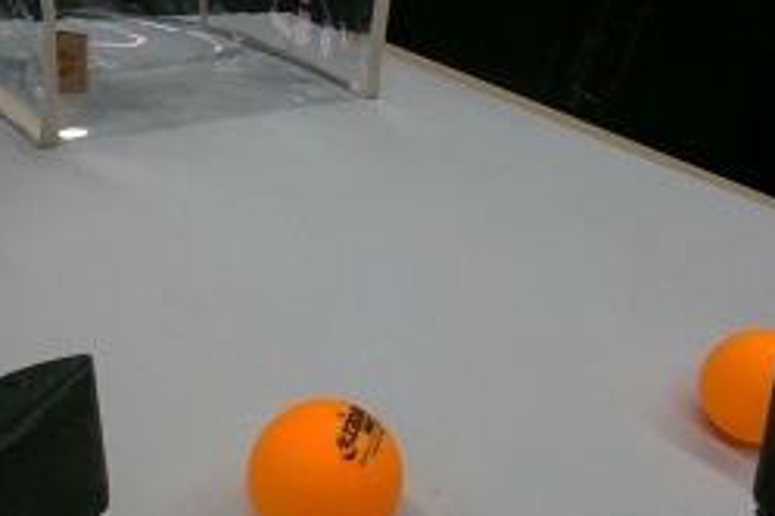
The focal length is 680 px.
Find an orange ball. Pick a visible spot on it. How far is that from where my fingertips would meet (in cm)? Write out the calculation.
Where the fingertips would meet: pixel (425, 377), depth ≈ 11.2 cm
Orange ball: pixel (325, 455), depth ≈ 15.9 cm
Ahead = object depth - fingertip depth = 15.9 - 11.2 = 4.7 cm
Right of the fingertips ≈ -2.0 cm
Down from the fingertips ≈ 2.1 cm
Total distance = √(ahead² + right² + down²) = √(4.7² + (-2.0)² + 2.1²) = 5.5 cm
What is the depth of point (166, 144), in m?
0.386
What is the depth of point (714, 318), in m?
0.319
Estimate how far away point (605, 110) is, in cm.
192.6
